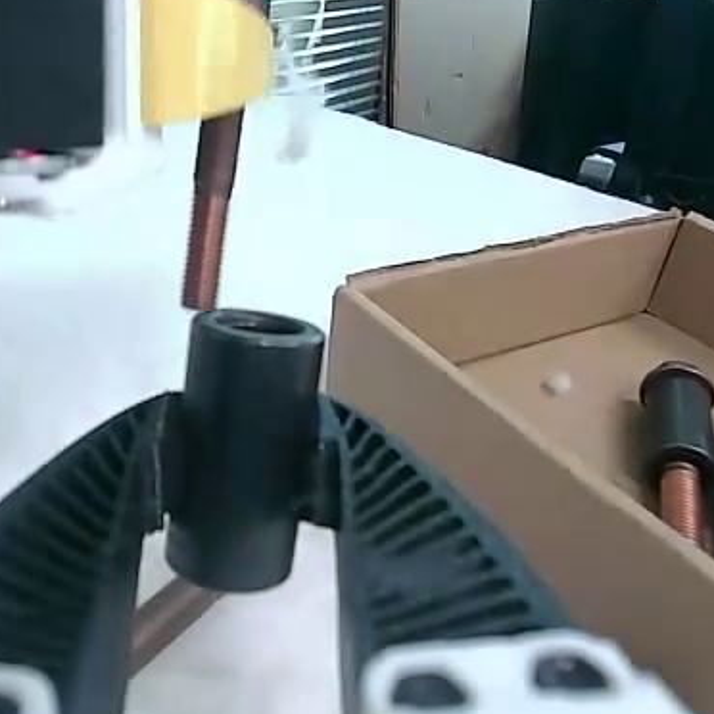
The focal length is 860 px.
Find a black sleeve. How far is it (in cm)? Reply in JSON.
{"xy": [235, 442], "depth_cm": 12.1}
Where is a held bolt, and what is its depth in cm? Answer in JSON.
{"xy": [210, 223], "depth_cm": 20.0}
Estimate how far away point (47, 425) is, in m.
0.26
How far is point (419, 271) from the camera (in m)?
0.25
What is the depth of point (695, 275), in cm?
29.6
